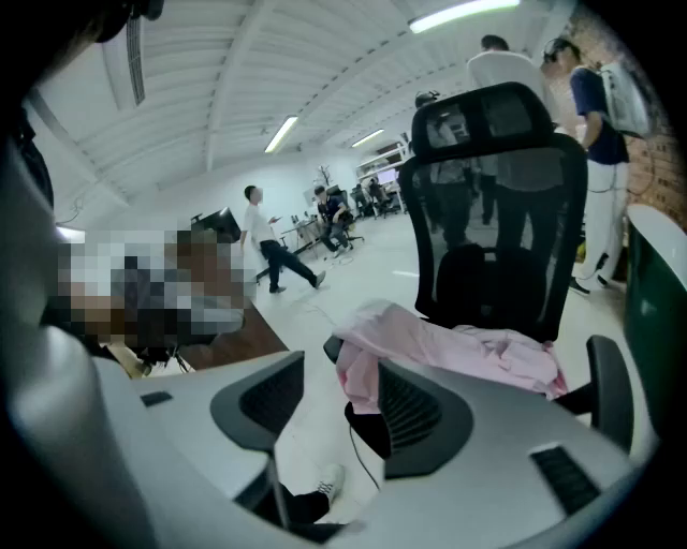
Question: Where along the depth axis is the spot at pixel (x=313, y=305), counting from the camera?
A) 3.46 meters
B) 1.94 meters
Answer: B

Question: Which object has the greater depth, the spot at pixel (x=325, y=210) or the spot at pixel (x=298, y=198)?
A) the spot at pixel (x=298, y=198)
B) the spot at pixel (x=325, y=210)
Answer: A

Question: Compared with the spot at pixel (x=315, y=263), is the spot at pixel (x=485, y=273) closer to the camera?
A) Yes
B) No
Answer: A

